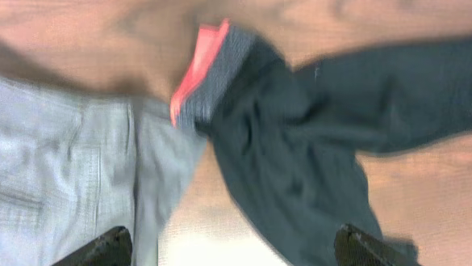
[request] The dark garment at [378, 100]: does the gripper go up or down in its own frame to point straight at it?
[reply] down
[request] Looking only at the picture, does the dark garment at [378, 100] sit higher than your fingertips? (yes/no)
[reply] yes
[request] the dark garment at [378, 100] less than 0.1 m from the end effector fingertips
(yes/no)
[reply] no
